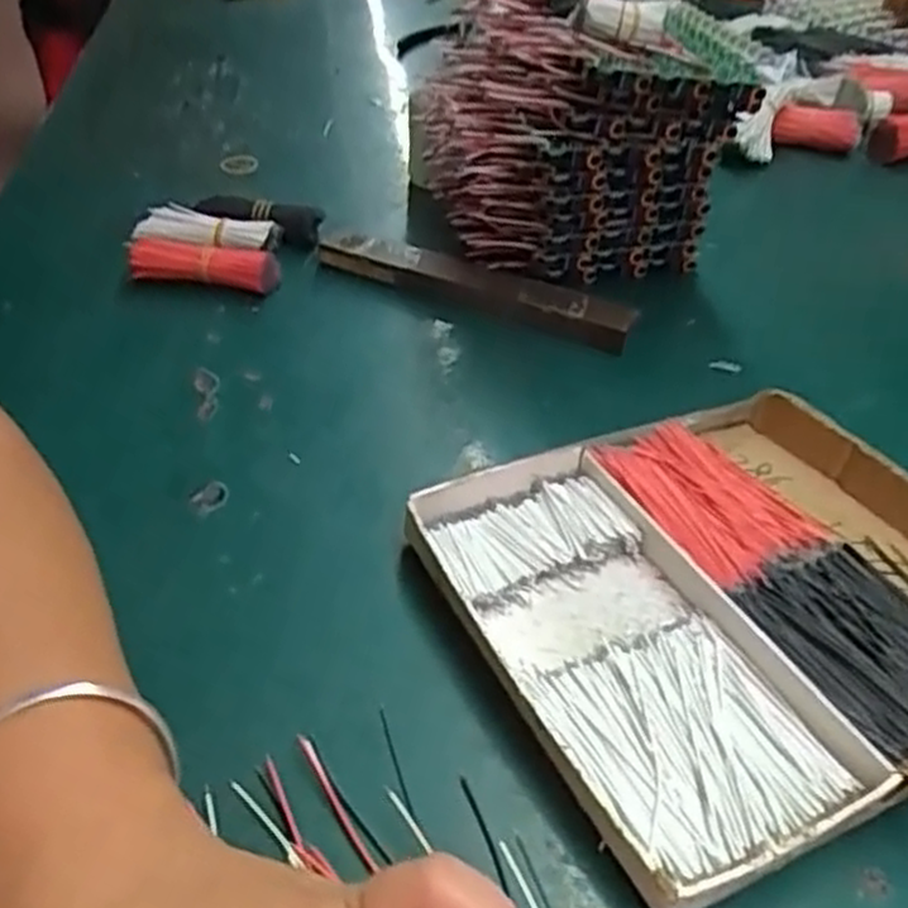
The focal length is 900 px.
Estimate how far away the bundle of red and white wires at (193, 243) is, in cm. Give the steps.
Edges: (126, 245), (279, 264)
Real span ≈ 10.0 cm
Span in the image = √((279 − 126)² + (264 − 245)²) = 154 px
Depth = focal length × real span ÷ span in the image = 900 × 10.0 ÷ 154 = 58.4 cm
